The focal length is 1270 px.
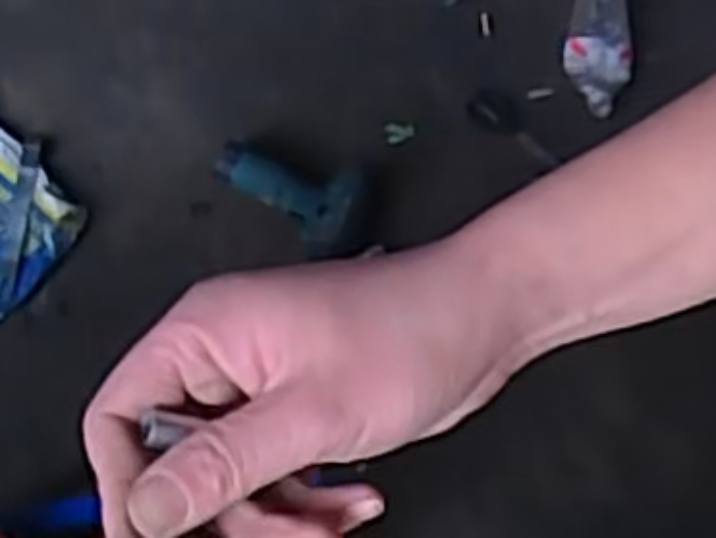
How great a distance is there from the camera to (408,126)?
5.003 ft

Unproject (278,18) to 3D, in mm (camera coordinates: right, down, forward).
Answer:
(-98, -311, 1564)

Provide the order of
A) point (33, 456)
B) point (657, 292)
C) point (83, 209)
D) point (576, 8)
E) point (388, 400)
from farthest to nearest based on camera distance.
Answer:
1. point (576, 8)
2. point (83, 209)
3. point (33, 456)
4. point (657, 292)
5. point (388, 400)

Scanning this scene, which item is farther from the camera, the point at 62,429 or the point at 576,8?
the point at 576,8

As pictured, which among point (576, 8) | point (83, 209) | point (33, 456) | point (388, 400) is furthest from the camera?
point (576, 8)

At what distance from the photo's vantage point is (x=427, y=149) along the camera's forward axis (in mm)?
1522

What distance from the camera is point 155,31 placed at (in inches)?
59.16

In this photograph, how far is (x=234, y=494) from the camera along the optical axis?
34.4cm

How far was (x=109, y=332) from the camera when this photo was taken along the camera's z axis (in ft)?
4.337

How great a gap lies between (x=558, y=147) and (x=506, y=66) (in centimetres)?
13.1

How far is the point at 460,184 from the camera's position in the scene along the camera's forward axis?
1.495m

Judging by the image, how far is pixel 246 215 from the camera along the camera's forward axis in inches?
56.60

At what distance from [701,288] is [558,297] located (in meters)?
0.050

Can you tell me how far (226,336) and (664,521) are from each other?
108.9 centimetres

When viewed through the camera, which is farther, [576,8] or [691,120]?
[576,8]

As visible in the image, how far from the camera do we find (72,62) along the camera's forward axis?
1441 mm

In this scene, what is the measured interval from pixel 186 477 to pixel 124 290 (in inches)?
40.73

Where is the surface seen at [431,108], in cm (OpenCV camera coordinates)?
(9.0, -19.6, 155.9)

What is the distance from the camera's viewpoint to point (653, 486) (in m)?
1.343

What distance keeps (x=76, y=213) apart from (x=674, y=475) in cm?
68.7

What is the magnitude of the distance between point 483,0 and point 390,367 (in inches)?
54.37

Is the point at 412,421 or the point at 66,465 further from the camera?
the point at 66,465

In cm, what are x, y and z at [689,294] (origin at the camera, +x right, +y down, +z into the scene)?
(10.0, 0.7, 39.0)
